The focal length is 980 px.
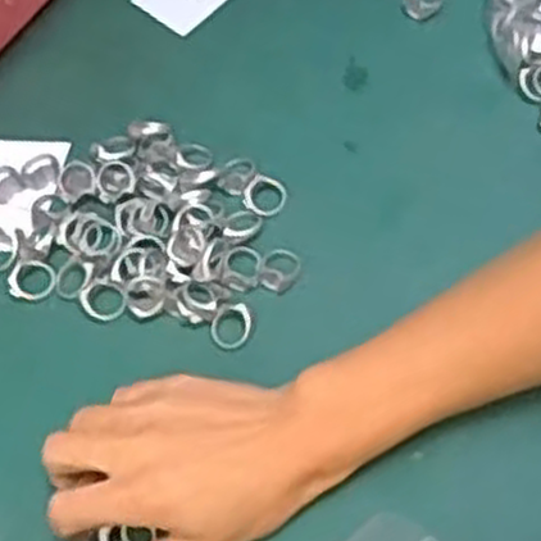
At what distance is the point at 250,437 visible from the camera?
0.455m

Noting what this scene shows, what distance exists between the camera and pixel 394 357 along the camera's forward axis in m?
0.448

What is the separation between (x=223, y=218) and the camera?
1.814 feet

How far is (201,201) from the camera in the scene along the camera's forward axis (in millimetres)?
557

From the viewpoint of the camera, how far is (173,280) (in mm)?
538

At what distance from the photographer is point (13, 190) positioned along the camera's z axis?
59.6 centimetres

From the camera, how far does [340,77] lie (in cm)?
60.3

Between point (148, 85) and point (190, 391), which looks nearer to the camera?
point (190, 391)

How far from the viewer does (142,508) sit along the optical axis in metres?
0.450

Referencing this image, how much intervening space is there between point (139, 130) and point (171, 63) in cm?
6.4

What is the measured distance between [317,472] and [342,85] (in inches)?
9.89

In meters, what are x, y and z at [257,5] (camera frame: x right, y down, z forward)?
(-0.010, -0.175, 0.642)

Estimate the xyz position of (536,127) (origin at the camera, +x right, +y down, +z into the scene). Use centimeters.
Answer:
(15.4, -8.2, 55.4)

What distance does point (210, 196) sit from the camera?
1.842 ft

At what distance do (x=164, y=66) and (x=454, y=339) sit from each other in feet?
0.966

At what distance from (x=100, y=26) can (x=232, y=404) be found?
0.316 meters

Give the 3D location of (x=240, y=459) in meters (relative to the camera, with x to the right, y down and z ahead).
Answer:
(-0.012, 0.082, 0.452)

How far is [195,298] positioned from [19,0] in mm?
270

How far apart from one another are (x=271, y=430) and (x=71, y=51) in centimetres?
32.1
